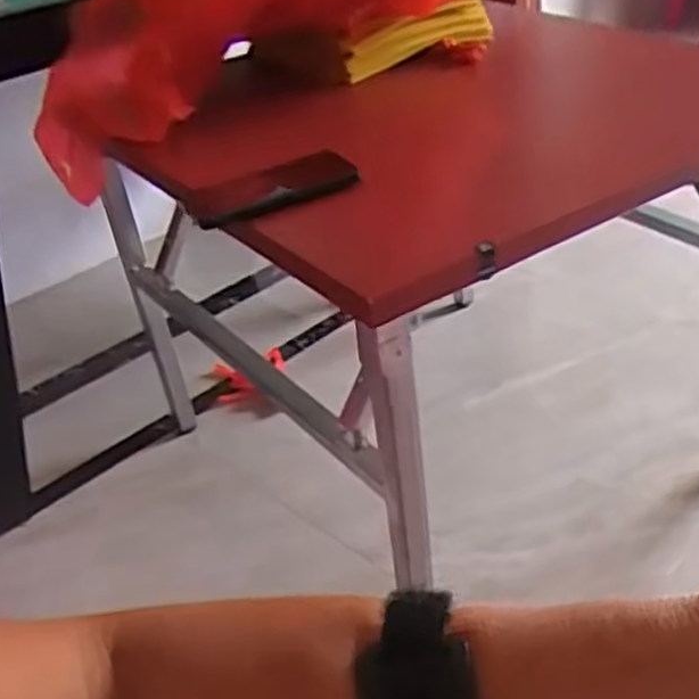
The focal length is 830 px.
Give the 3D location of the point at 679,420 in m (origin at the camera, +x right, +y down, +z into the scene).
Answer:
(0.515, 0.113, 1.273)

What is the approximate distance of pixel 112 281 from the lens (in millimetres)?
1850

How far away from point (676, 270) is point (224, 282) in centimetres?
92.3

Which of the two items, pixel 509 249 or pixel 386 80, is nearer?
pixel 509 249

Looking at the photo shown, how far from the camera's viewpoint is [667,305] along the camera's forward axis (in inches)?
63.09

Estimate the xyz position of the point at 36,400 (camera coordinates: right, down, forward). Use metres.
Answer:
(-0.548, 0.095, 1.493)

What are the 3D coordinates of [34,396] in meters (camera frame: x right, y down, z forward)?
(-0.554, 0.089, 1.499)

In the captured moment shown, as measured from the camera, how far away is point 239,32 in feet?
3.18

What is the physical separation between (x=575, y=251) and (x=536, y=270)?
3.13 inches

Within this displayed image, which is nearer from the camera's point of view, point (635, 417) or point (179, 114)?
point (179, 114)

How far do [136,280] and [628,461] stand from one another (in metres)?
0.79

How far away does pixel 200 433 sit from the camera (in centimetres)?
136.7

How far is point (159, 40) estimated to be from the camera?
3.316 feet

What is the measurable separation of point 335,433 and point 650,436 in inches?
25.63

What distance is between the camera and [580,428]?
52.62 inches

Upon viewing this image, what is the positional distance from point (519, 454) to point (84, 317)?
103.2 cm

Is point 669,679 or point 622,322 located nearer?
point 669,679

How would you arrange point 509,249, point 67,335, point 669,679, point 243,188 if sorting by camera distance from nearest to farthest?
point 669,679 → point 509,249 → point 243,188 → point 67,335

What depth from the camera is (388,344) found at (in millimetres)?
669

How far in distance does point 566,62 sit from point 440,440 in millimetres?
595

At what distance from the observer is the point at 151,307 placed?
1.28m

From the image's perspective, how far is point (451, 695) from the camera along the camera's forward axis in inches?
9.72

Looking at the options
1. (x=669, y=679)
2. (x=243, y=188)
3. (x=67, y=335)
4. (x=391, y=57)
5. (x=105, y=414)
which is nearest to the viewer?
(x=669, y=679)
